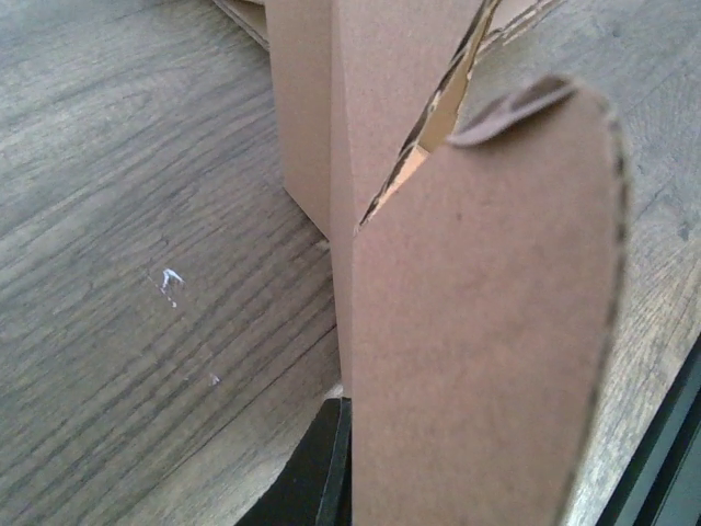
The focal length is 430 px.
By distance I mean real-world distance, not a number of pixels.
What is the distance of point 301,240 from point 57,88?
0.613ft

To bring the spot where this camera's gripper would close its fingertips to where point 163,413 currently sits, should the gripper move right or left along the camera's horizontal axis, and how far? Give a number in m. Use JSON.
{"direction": "left", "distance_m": 0.096}

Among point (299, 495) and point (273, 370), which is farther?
point (273, 370)

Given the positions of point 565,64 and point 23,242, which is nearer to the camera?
point 23,242

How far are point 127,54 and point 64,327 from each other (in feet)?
0.629

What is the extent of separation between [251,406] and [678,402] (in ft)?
0.864

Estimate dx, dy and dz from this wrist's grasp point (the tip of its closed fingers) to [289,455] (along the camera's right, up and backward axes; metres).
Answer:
(-0.034, -0.061, -0.122)

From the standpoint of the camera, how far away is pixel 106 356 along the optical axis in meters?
0.219

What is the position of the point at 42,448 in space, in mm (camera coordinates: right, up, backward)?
(-147, -85, -199)

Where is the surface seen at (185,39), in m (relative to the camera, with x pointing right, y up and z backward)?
(-0.122, 0.163, -0.306)

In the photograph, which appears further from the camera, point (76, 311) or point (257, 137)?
point (257, 137)

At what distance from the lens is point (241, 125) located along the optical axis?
28.7 centimetres

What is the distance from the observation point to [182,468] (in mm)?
206

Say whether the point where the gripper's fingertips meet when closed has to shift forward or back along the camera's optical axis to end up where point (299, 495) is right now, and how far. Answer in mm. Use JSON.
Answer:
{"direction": "back", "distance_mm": 38}

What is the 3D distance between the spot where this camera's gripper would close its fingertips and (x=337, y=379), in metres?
0.144

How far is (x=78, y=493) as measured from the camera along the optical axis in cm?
19.5

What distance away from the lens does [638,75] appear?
0.388m

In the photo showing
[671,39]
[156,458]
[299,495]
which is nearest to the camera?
[299,495]

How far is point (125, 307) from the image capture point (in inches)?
9.04

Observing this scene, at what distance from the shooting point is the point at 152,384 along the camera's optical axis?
0.218 meters

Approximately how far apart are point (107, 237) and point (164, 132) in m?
0.079

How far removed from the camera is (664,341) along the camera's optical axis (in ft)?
0.936

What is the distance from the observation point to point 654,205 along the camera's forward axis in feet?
1.084

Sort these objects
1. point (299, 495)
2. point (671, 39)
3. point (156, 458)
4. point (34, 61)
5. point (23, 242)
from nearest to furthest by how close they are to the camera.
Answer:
point (299, 495) → point (156, 458) → point (23, 242) → point (34, 61) → point (671, 39)

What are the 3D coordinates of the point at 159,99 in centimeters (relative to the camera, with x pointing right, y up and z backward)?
(-13.0, 11.2, -28.3)

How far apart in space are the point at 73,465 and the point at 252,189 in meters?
0.173

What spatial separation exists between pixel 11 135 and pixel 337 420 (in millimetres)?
288
